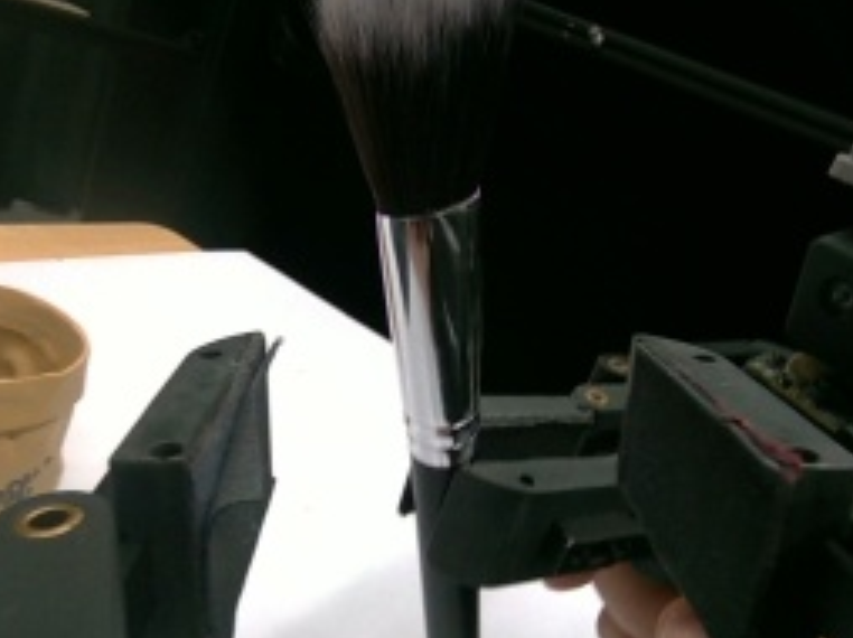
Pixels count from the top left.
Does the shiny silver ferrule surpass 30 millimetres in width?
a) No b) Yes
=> a) No
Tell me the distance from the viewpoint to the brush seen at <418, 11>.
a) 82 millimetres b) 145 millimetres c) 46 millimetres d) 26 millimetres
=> a) 82 millimetres
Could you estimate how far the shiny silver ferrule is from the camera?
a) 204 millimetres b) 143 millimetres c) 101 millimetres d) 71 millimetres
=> c) 101 millimetres
